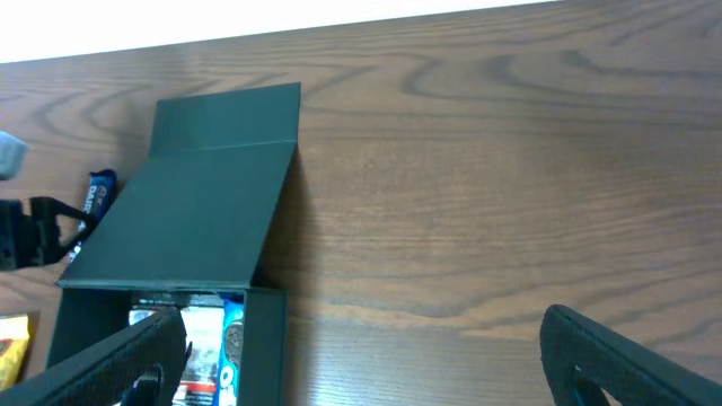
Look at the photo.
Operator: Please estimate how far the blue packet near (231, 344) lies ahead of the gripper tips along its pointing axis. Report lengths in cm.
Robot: about 17.2 cm
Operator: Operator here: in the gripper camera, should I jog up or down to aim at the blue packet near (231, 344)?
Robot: down
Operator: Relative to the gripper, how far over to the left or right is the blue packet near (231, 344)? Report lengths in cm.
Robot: left 11.4 cm
